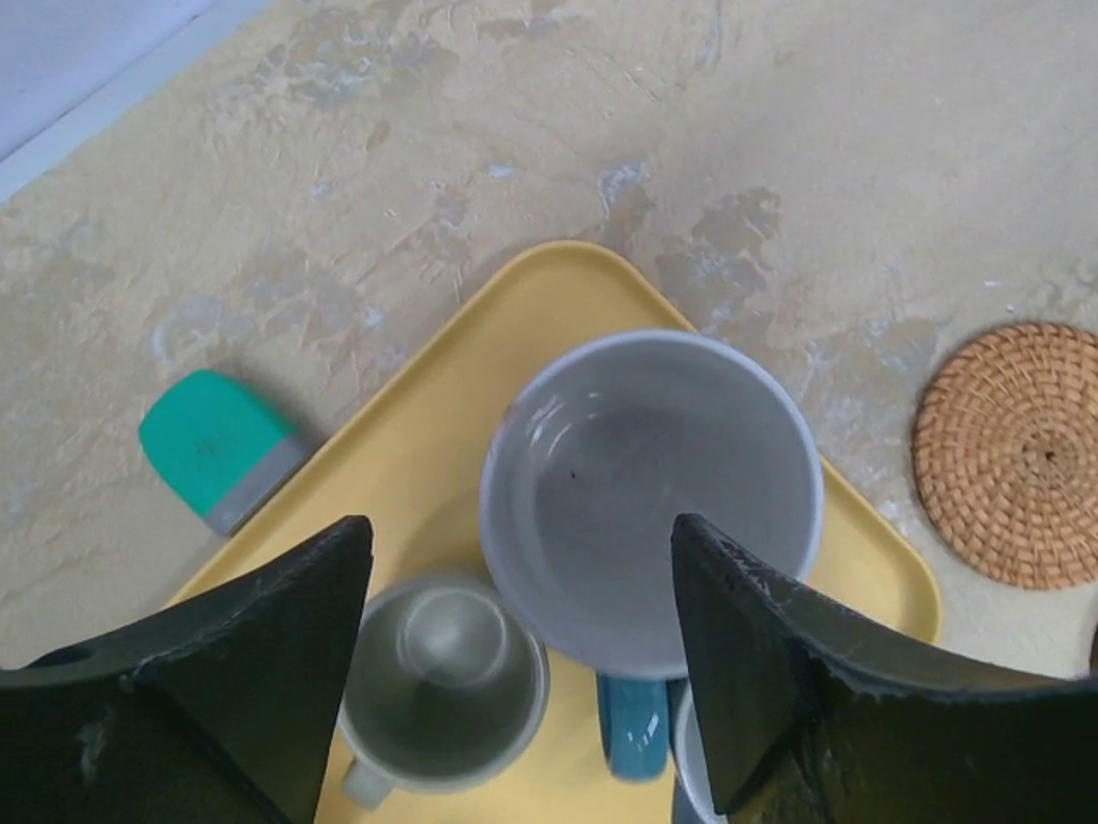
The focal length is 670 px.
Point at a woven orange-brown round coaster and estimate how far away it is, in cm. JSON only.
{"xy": [1004, 442], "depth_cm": 26.5}
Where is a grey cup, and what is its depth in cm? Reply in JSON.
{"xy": [448, 682], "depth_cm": 24.9}
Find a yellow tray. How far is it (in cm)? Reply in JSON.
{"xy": [402, 464], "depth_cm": 25.5}
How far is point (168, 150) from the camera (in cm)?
25.7
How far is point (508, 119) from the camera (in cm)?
26.4
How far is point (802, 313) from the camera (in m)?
0.268
